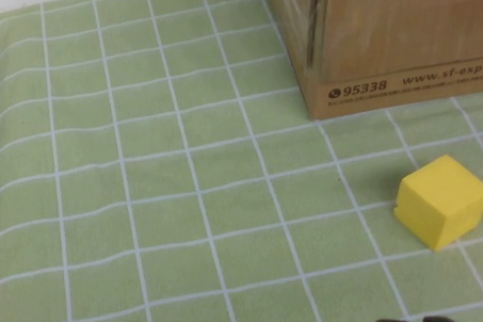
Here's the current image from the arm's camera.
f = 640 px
the yellow cube z-depth: 375 millimeters
true width of the yellow cube: 51 millimeters
